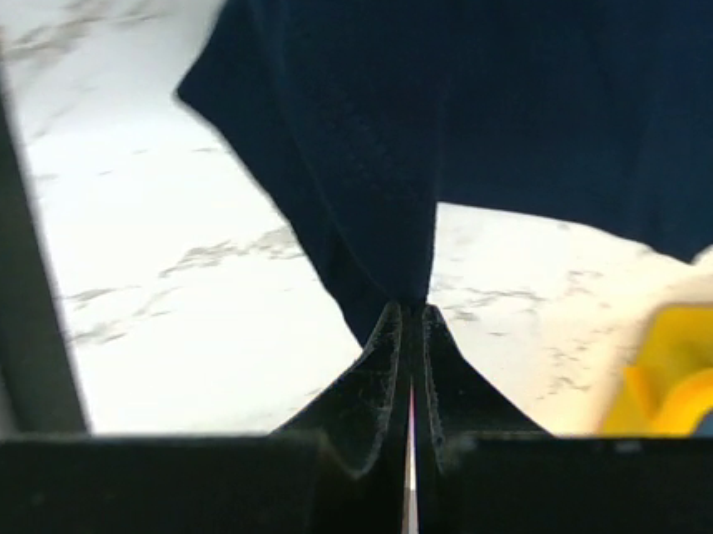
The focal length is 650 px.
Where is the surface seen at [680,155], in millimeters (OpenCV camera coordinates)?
(134, -46, 254)

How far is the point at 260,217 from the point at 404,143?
0.064 metres

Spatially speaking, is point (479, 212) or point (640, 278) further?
point (640, 278)

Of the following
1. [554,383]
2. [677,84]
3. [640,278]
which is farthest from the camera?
[554,383]

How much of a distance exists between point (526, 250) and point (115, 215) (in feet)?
0.545

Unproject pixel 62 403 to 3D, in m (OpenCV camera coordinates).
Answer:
(-0.134, 0.062, 0.313)

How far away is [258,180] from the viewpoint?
238mm

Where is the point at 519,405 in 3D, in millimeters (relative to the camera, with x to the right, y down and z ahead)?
(90, 76, 353)

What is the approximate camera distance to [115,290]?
271 mm

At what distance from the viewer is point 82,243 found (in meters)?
0.254

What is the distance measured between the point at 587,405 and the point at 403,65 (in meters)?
0.236

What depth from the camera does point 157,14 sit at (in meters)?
0.201

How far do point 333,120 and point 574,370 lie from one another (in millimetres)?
201

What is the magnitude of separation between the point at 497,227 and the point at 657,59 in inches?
3.54

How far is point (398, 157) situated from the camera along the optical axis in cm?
22.8

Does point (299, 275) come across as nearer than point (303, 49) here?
No

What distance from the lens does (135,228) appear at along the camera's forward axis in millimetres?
252

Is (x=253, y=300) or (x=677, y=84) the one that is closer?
(x=677, y=84)

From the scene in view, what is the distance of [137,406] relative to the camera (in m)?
0.317

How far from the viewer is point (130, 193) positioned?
24.1 cm

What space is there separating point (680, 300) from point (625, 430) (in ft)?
0.255

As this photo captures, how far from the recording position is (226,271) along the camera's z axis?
10.63 inches

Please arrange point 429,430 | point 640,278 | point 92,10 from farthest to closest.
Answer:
1. point 640,278
2. point 92,10
3. point 429,430
